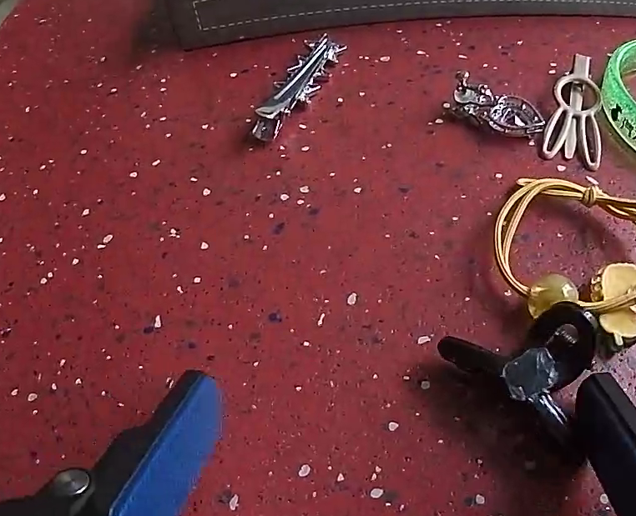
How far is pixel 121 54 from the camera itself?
0.765 ft

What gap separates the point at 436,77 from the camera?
18.8 cm

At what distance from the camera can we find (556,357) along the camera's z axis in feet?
0.322

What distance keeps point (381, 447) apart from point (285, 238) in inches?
2.65

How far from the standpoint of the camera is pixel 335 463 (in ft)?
0.377

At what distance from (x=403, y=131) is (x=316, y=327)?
3.07 inches

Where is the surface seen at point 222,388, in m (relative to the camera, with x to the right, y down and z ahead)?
(-0.025, 0.034, 0.130)

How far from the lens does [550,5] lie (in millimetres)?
202

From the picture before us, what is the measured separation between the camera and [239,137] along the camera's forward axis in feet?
0.597

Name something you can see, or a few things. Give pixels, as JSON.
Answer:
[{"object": "yellow cord hair tie", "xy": [583, 243]}]

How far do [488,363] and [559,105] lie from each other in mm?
107

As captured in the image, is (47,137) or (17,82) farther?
(17,82)

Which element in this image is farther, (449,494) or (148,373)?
(148,373)

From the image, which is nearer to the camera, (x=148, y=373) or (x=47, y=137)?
(x=148, y=373)

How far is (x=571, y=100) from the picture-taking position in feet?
0.553

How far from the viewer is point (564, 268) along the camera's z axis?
5.29 inches

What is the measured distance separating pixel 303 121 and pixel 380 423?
0.111 m

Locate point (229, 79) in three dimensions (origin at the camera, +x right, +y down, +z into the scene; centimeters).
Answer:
(-3.8, -7.3, 20.3)
